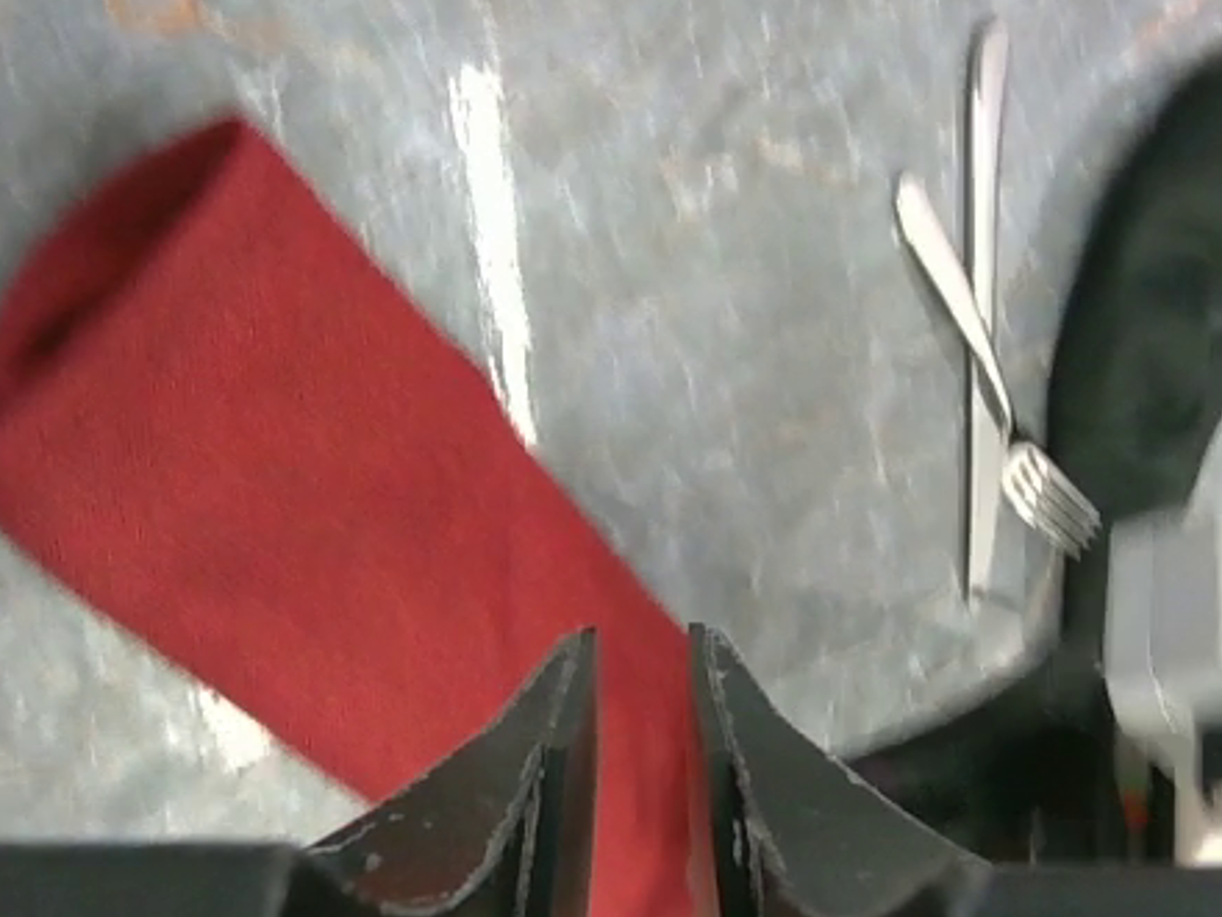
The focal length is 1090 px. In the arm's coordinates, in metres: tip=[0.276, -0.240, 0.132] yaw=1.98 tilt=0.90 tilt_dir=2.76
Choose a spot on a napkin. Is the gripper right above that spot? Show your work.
Napkin: pixel (231, 440)
Where the gripper would land: (323, 503)
Gap right in the picture ≈ -0.017 m
Gap up in the picture ≈ 0.016 m
Picture right, in the arm's axes = (cos(yaw), sin(yaw)) = (cos(1.98), sin(1.98)) = (-0.398, 0.917)
Picture up, in the arm's axes = (-sin(yaw), cos(yaw)) = (-0.917, -0.398)
Move = gap right × picture right + gap up × picture up = -0.017 × (-0.398, 0.917) + 0.016 × (-0.917, -0.398) = (-0.008, -0.022) m
Goal = tip + move = (0.276, -0.240) + (-0.008, -0.022) = (0.268, -0.262) m
Distance to move = √((-0.008)² + (-0.022)²) = 0.023 m
Lined up (within 0.02 m)? 0.023 ≥ 0.02, so no
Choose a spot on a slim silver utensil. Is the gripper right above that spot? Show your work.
Slim silver utensil: pixel (984, 129)
Where the gripper would land: (323, 503)
Gap right in the picture ≈ 0.262 m
Gap up in the picture ≈ 0.079 m
Picture right, in the arm's axes = (cos(yaw), sin(yaw)) = (cos(1.98), sin(1.98)) = (-0.398, 0.917)
Picture up, in the arm's axes = (-sin(yaw), cos(yaw)) = (-0.917, -0.398)
Move = gap right × picture right + gap up × picture up = 0.262 × (-0.398, 0.917) + 0.079 × (-0.917, -0.398) = (-0.177, 0.209) m
Goal = tip + move = (0.276, -0.240) + (-0.177, 0.209) = (0.099, -0.031) m
Distance to move = √((-0.177)² + 0.209²) = 0.274 m
Lined up (within 0.02 m)? 0.274 ≥ 0.02, so no
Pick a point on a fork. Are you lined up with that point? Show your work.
Fork: pixel (1045, 498)
Where the gripper would land: (323, 503)
Gap right in the picture ≈ 0.333 m
Gap up in the picture ≈ -0.068 m
Picture right, in the arm's axes = (cos(yaw), sin(yaw)) = (cos(1.98), sin(1.98)) = (-0.398, 0.917)
Picture up, in the arm's axes = (-sin(yaw), cos(yaw)) = (-0.917, -0.398)
Move = gap right × picture right + gap up × picture up = 0.333 × (-0.398, 0.917) + (-0.068) × (-0.917, -0.398) = (-0.070, 0.332) m
Goal = tip + move = (0.276, -0.240) + (-0.070, 0.332) = (0.206, 0.092) m
Distance to move = √((-0.070)² + 0.332²) = 0.339 m
Lined up (within 0.02 m)? 0.339 ≥ 0.02, so no
